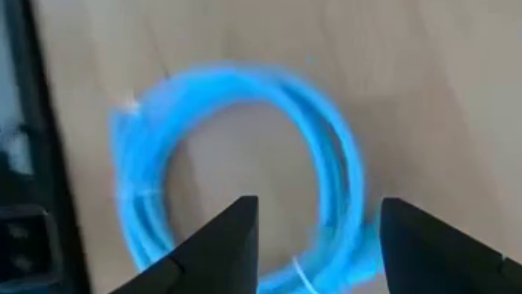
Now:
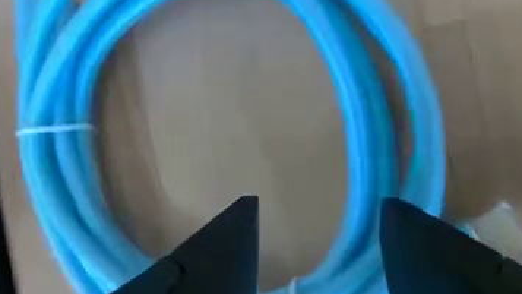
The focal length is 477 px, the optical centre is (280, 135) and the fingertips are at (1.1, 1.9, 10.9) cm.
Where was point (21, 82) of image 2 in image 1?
[117, 167]
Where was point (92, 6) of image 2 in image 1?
[167, 119]
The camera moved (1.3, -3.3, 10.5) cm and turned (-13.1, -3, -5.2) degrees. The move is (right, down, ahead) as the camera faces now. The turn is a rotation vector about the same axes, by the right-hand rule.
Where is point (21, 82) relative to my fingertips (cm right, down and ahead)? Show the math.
Match in image 1: (117, 167)
Lens distortion: small
Without the rotation = (117, 167) rotated by (13.1, 3, 5.2) degrees = (145, 44)
Disparity in x = 145 - 21 = 124 px
Pixels from centre = 145 - 280 = -135 px
Depth = (focal length × move right - pixels from centre × move ahead) / disparity = (477 × 1.3 - (-135) × 10.5) / 124 = (620.1 - (-1417.5)) / 124 = 2037.6 / 124 = 16.4 cm
Right of the camera = (x - centre x) × depth / focal length = (21 - 280) × 16.4 / 477 = -8.9 cm
Down from the camera = (y - centre y) × depth / focal length = (82 - 135) × 16.4 / 477 = -1.8 cm
Offset = (right, down, depth) - fingertips = (-8.9, -1.8, 16.4) - (1.1, 1.9, 10.9) = (-10.0, -3.7, 5.5) cm
Between the fingers? no
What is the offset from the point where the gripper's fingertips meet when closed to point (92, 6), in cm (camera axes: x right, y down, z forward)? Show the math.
Match in image 1: (167, 119)
Lens distortion: small
Without the rotation = (167, 119) rotated by (13.1, 3, 5.2) degrees = (196, -2)
Disparity in x = 196 - 92 = 104 px
Pixels from centre = 196 - 280 = -84 px
Depth = (focal length × move right - pixels from centre × move ahead) / disparity = (477 × 1.3 - (-84) × 10.5) / 104 = (620.1 - (-882)) / 104 = 1502.1 / 104 = 14.4 cm
Right of the camera = (x - centre x) × depth / focal length = (92 - 280) × 14.4 / 477 = -5.7 cm
Down from the camera = (y - centre y) × depth / focal length = (6 - 135) × 14.4 / 477 = -3.9 cm
Offset = (right, down, depth) - fingertips = (-5.7, -3.9, 14.4) - (1.1, 1.9, 10.9) = (-6.8, -5.8, 3.5) cm
Between the fingers? no
